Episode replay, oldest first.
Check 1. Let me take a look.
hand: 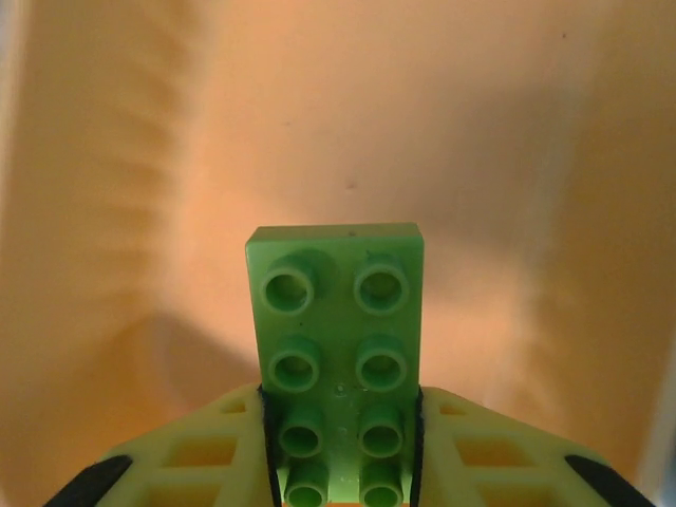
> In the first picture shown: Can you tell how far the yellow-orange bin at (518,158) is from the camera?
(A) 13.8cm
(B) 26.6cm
A
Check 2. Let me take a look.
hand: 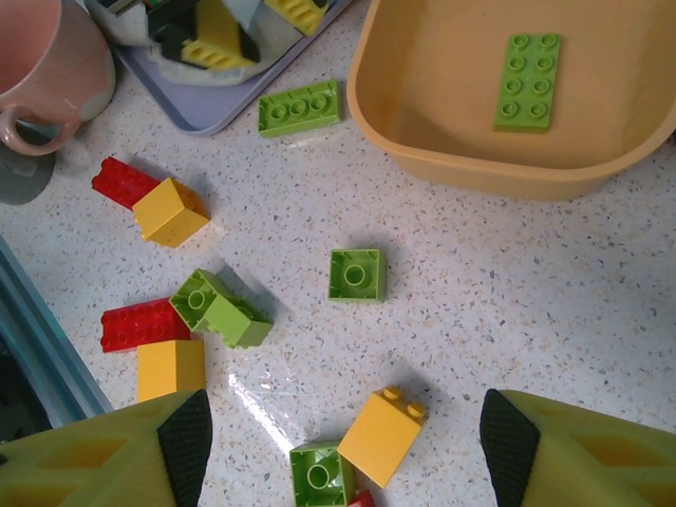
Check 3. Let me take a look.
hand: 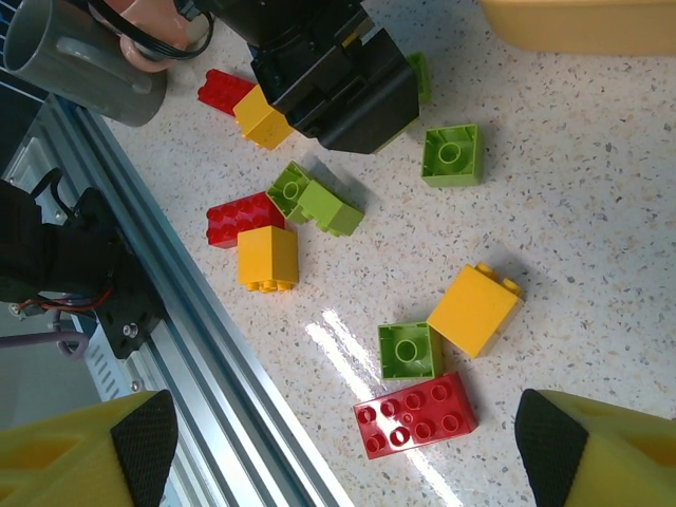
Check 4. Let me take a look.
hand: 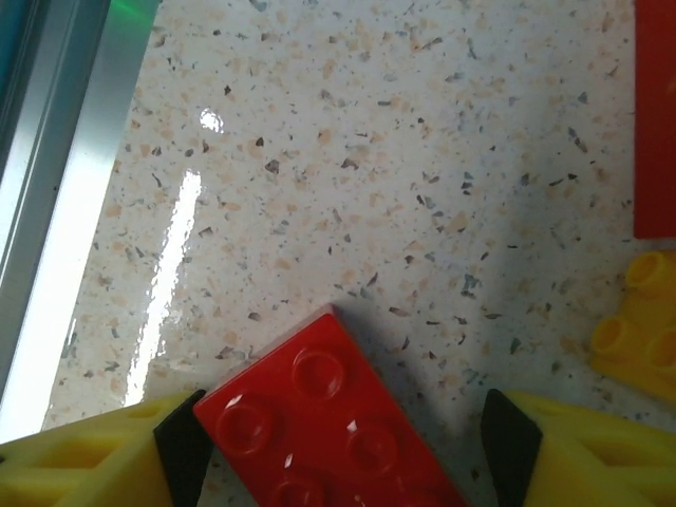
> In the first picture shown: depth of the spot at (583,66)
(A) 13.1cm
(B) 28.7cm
A
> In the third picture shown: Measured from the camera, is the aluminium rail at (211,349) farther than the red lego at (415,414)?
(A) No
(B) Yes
B
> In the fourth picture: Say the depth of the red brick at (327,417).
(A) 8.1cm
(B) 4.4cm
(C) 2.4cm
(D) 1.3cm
A
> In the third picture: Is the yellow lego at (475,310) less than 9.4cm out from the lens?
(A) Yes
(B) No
B
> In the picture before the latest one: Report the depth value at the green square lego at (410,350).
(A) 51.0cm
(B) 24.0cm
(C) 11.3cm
B
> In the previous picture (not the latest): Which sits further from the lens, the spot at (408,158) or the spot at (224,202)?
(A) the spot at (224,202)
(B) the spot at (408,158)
A
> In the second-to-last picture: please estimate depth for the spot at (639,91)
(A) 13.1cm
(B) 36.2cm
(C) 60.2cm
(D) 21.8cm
D
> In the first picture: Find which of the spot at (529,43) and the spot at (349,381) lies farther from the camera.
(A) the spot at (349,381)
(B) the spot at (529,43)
B
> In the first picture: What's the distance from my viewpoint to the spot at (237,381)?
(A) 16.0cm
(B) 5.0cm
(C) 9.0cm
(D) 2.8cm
A
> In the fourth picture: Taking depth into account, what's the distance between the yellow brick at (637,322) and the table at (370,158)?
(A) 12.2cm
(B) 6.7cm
B
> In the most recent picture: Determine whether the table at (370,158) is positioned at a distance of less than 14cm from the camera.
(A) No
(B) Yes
B
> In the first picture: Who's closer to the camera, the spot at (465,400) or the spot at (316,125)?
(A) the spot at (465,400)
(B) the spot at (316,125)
A
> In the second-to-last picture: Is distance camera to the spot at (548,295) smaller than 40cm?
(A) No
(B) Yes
B
